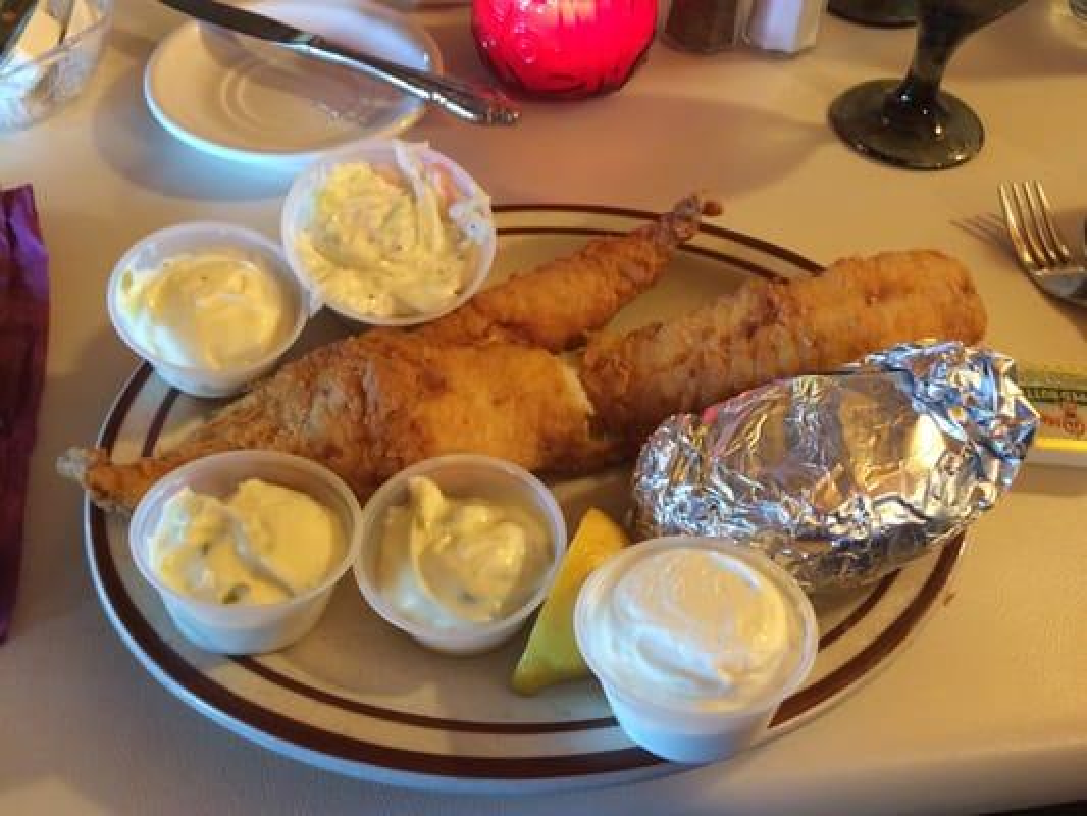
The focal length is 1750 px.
[INFO] distance camera to the lemon wedge at 559,602: 49.3 cm.
[INFO] the aluminum foil wrapper at 843,462 z distance from camera: 50.1 cm.
[INFO] sensor-to-small condiment cup at 682,715 distance: 45.7 cm.
[INFO] camera range to the white dinner plate at 472,696: 49.7 cm.
